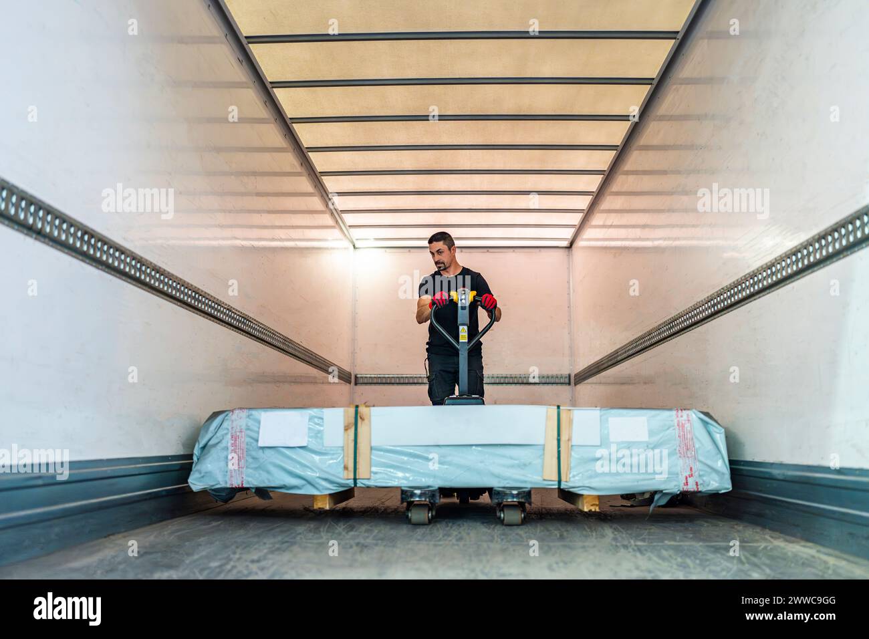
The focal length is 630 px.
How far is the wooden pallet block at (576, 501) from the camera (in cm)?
334.4
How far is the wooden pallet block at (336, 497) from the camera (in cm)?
345.1
